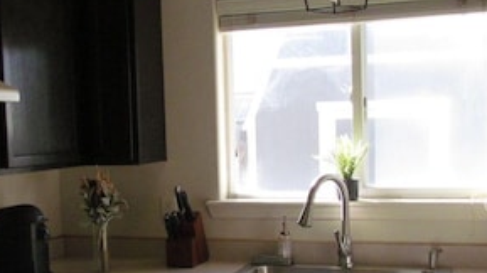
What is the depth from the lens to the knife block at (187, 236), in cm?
306.6
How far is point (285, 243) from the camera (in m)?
3.037
